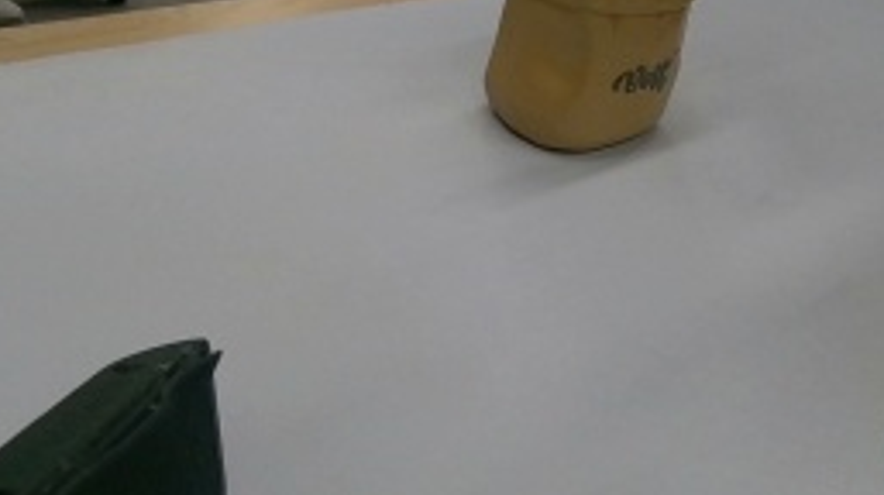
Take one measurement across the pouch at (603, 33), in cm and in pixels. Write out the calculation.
True size ~ 7.4 cm
Endpoints: (505, 8), (678, 53)
Size in the image = sqrt((678 - 505)**2 + (53 - 8)**2) = 179 px
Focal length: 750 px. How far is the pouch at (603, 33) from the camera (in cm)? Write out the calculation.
Distance from the camera = focal length * true size / size in the image = 750 * 7.4 / 179 = 31.0 cm
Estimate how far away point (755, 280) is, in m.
0.268
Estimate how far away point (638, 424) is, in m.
0.211
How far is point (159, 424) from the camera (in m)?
0.076
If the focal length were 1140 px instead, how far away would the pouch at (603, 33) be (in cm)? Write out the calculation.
Distance from the camera = focal length * true size / size in the image = 1140 * 7.4 / 179 = 47.1 cm
